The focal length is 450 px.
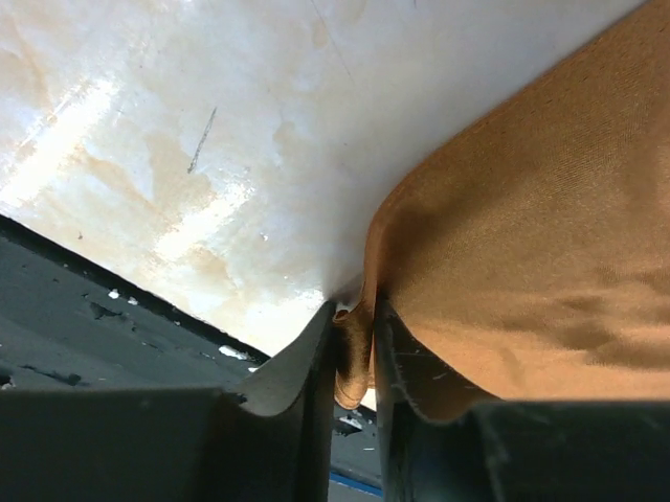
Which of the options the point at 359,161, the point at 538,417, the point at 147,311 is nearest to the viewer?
the point at 538,417

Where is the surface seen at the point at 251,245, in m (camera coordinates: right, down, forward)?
(-0.023, -0.002, 0.128)

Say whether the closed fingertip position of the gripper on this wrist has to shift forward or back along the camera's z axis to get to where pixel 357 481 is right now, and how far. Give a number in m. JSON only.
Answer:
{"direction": "forward", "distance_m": 0.130}

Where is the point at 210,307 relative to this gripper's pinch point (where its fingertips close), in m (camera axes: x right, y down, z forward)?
(-0.048, 0.000, 0.002)

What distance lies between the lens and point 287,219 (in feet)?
0.394

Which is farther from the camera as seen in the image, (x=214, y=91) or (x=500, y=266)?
(x=500, y=266)

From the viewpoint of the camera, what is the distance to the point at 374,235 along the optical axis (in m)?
0.122

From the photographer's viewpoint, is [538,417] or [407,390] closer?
[538,417]

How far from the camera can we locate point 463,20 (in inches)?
3.20

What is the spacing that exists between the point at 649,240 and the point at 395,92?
0.085m

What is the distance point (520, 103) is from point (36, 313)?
0.158 meters

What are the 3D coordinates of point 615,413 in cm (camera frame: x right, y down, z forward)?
(2.0, 1.2, 3.1)

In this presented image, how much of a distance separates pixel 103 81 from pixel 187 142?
0.020 m

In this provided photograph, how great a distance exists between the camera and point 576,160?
0.103 meters

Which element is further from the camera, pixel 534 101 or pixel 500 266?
pixel 500 266

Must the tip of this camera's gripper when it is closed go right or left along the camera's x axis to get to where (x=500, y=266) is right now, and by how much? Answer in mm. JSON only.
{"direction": "right", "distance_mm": 42}

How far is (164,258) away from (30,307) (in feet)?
0.179

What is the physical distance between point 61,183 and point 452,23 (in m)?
0.098

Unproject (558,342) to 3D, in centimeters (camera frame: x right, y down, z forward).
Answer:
(7.9, 3.2, 15.6)

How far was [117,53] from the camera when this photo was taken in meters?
0.089

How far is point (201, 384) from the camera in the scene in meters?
0.188

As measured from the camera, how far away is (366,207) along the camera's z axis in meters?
0.116

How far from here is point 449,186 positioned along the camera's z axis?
0.110m

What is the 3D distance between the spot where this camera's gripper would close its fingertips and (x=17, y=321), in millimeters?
113

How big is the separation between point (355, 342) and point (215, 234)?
55mm

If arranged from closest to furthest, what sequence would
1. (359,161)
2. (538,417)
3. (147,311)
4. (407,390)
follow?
(538,417) → (407,390) → (359,161) → (147,311)

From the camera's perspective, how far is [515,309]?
14.4 cm
